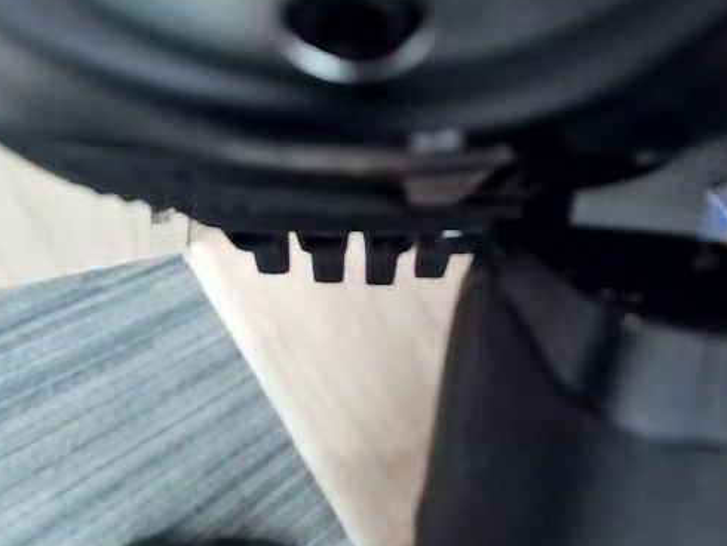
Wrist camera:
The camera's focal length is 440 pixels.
**Give me the depth of point (x=304, y=344). A rough figure will do. Reply in plain English.**
The distance between the lens and point (x=304, y=344) is 21 inches.

**Distance of point (x=52, y=245) from the lens? A rough figure will do. Reply in plain English.**
Point (x=52, y=245) is at a depth of 17 inches.

**Which object, point (x=260, y=448) or point (x=521, y=12), has more distance to the camera? Reply in plain English.**
Checking point (x=260, y=448) against point (x=521, y=12), the farther from the camera turns out to be point (x=260, y=448).

